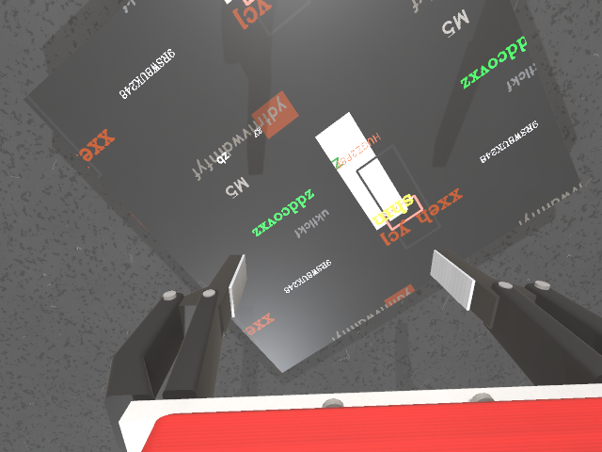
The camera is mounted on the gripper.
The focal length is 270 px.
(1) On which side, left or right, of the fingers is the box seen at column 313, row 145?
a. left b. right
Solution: a
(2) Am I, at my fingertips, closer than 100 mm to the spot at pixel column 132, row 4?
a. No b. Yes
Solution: a
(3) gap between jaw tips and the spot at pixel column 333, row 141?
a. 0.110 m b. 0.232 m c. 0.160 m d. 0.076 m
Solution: d
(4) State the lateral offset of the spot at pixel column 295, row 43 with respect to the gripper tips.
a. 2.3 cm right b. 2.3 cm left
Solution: b
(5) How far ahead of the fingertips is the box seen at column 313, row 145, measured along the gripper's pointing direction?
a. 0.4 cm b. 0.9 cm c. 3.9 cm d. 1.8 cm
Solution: c
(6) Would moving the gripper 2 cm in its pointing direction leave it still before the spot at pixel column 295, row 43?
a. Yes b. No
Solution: a
